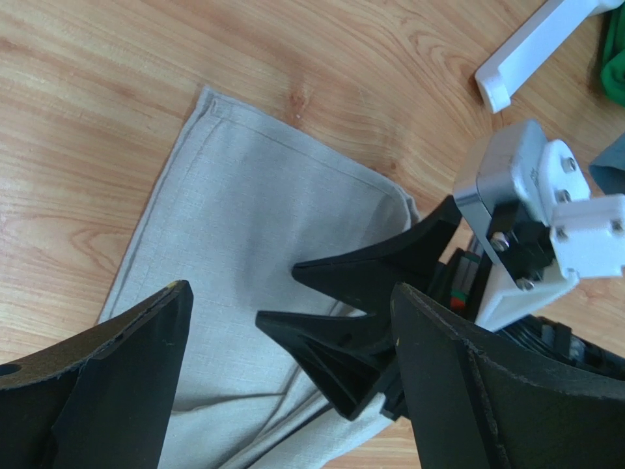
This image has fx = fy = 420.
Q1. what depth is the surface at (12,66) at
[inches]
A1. 8

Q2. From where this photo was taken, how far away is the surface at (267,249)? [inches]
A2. 11

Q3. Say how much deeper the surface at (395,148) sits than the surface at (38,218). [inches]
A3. 4

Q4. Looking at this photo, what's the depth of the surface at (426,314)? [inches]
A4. 4

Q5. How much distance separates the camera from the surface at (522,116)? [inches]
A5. 15

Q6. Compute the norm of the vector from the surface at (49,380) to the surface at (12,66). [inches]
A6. 8

